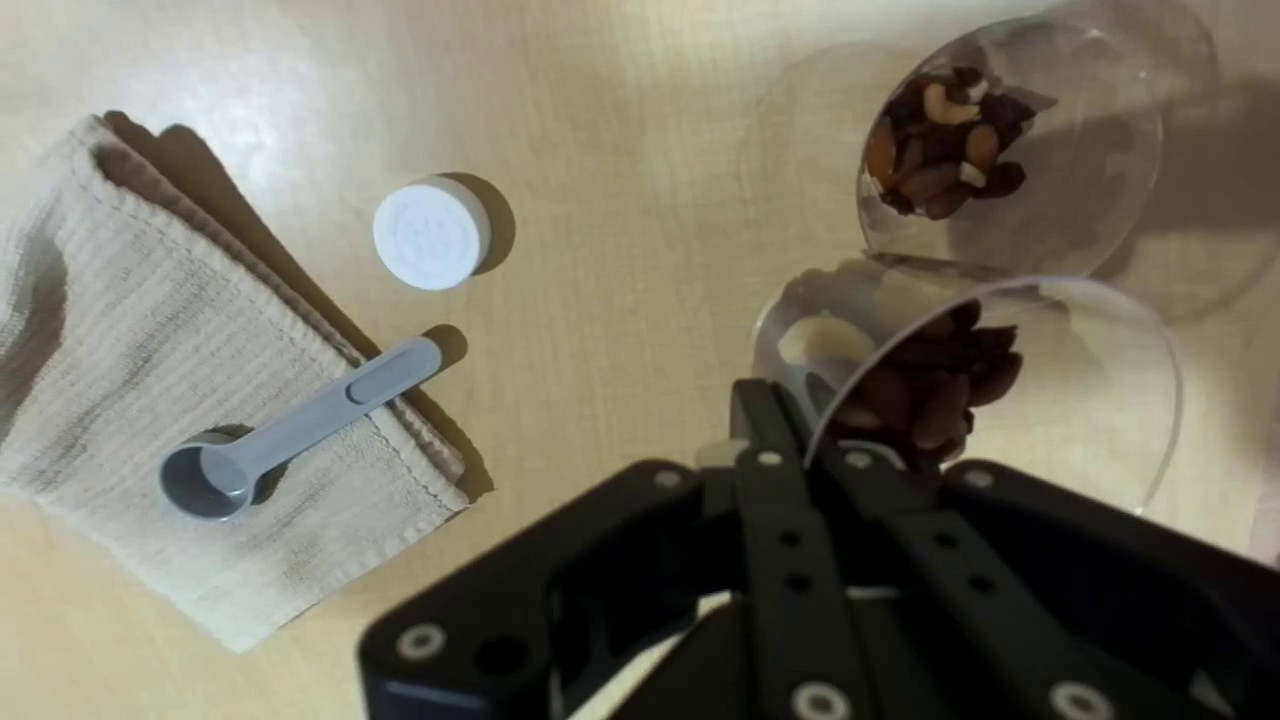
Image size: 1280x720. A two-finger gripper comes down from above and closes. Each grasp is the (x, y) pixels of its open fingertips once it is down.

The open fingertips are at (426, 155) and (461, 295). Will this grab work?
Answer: Yes

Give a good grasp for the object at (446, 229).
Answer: [[387, 163], [489, 290]]

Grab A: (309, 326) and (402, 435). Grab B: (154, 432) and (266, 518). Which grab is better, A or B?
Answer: B

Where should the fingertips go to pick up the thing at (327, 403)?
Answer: [[248, 400], [322, 469]]

